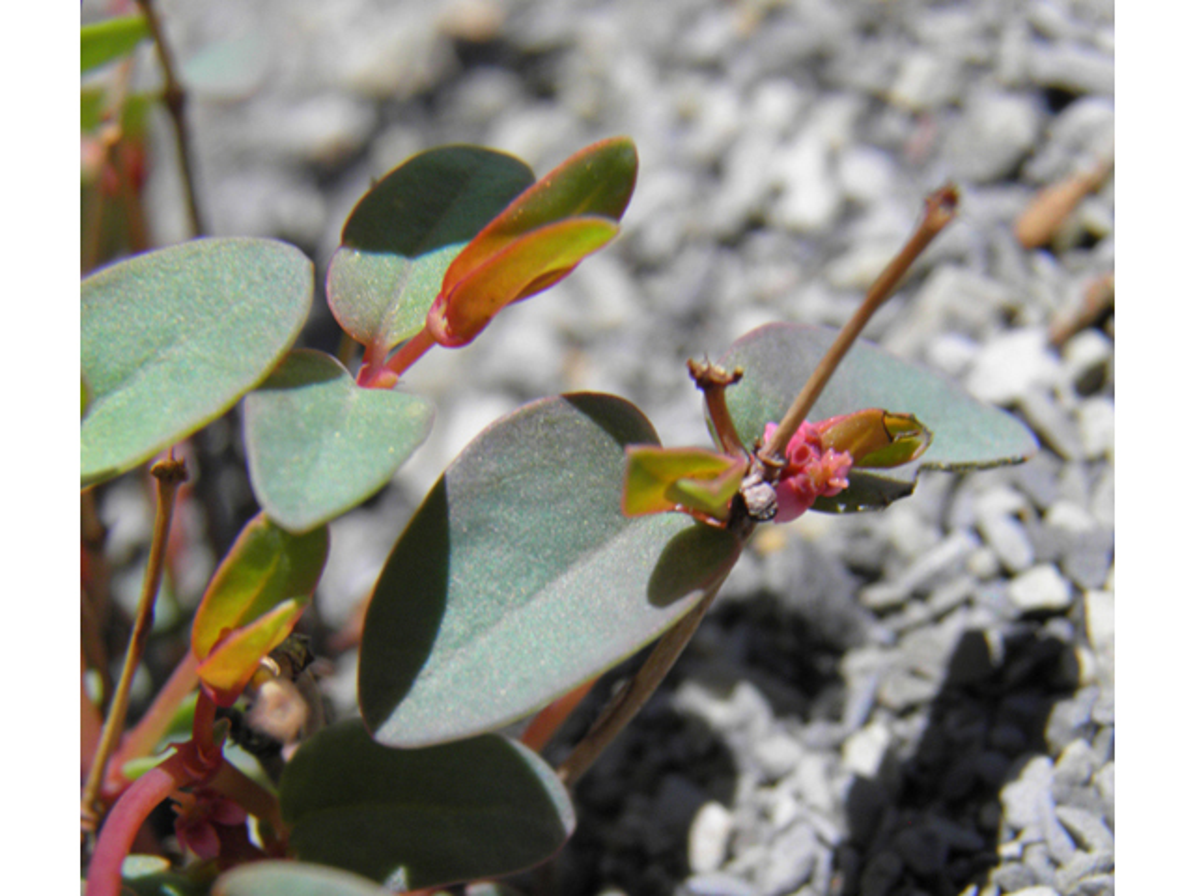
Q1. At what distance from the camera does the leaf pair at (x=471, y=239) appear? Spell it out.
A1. Forty-seven millimetres

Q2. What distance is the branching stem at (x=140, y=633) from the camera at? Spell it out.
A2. Forty-five millimetres

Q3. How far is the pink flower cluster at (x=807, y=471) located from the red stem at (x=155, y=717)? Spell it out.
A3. Twenty-four millimetres

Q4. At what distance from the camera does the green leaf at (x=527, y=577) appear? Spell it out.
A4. Forty-one millimetres

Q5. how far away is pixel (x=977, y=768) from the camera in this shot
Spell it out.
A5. Fifty-three millimetres

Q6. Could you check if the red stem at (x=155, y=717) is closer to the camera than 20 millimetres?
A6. No

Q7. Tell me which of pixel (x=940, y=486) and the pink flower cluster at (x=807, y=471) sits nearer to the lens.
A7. The pink flower cluster at (x=807, y=471)

